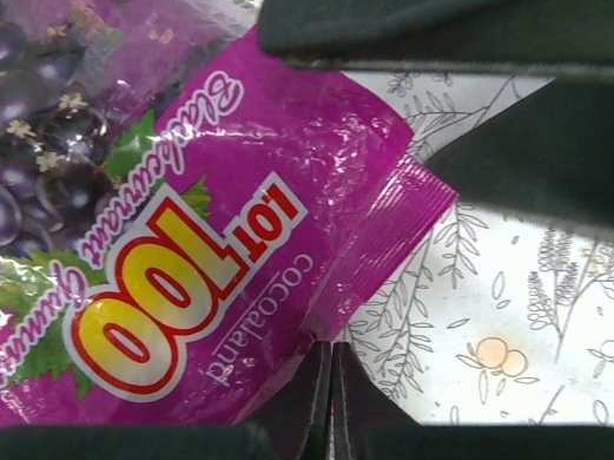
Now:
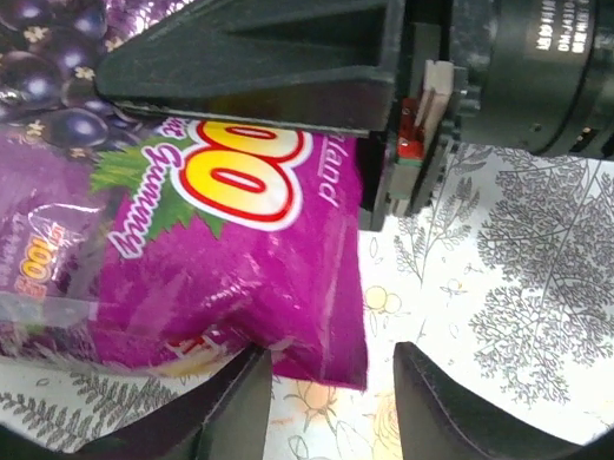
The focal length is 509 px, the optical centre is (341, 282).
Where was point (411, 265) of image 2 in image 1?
[550, 315]
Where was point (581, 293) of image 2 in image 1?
out of view
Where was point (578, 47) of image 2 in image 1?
out of view
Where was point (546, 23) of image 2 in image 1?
out of view
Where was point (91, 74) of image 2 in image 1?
moved
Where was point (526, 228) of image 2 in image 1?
out of view
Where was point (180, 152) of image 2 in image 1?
moved
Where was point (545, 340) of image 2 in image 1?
out of view
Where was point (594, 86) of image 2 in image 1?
out of view
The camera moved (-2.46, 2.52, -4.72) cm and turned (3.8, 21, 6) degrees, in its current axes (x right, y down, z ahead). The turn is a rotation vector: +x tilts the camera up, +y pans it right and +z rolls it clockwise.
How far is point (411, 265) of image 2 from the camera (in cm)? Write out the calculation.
In image 1: (550, 315)
Lens distortion: small
With the camera's turn undone = (550, 315) rotated by (-3.8, -21, -6) degrees = (357, 334)
Shift in y = 334 − 265 = 69 px
Pixels from centre = 334 − 282 = 52 px
Depth = (focal length × move down − pixels from centre × move ahead) / shift = (509 × 2.52 − 52 × (-4.72)) / 69 = (1282.68 − (-245.44)) / 69 = 1528.12 / 69 = 22.1 cm
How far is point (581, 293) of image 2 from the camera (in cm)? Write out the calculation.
In image 1: out of view, so can't triangulate
Depth by eye ≈ 24.0 cm
